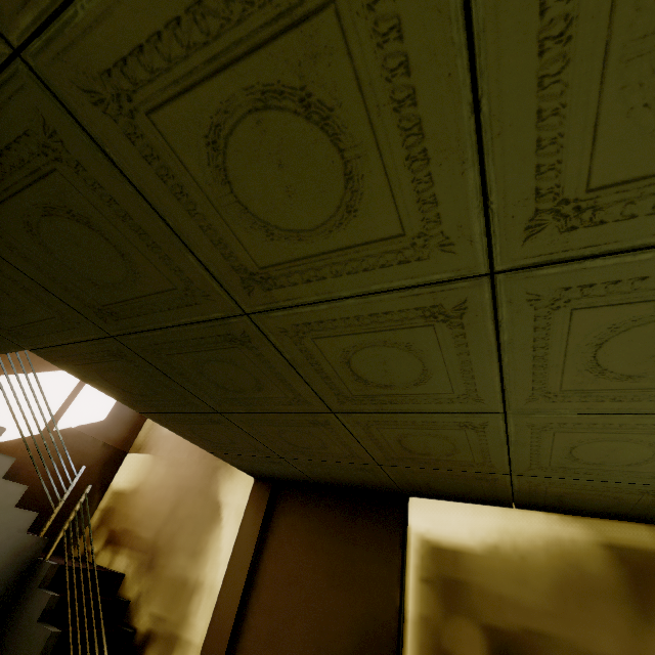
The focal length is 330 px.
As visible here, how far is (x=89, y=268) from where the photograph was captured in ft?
4.75

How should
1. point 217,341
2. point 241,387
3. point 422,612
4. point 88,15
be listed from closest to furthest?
point 88,15 < point 217,341 < point 241,387 < point 422,612

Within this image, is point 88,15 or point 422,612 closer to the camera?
point 88,15

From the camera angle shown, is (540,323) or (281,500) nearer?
(540,323)

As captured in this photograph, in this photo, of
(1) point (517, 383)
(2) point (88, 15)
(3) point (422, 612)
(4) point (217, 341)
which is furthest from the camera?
(3) point (422, 612)

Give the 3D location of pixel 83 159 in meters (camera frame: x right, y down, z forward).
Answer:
(-0.76, -0.52, 1.02)

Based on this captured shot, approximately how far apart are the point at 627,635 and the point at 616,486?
3.82 feet

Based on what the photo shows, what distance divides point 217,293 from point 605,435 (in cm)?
206

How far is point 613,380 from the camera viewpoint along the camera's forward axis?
1339 millimetres

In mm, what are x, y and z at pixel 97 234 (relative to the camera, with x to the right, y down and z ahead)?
(-890, -359, 1269)

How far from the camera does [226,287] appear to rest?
4.47 ft

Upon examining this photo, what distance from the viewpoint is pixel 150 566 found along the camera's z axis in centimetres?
419

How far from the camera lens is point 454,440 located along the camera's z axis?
211 cm

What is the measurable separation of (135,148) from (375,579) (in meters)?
3.80

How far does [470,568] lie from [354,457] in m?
1.46

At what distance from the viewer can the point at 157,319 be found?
167cm

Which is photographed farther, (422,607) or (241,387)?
(422,607)

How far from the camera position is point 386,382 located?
1.71m

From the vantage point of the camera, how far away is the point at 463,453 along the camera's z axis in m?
2.26

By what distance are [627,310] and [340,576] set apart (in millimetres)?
3479

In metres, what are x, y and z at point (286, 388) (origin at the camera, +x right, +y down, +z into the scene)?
(-0.25, 0.37, 2.00)

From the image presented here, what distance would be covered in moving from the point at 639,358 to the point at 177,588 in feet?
16.2

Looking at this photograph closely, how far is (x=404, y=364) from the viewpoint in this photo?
1551 millimetres
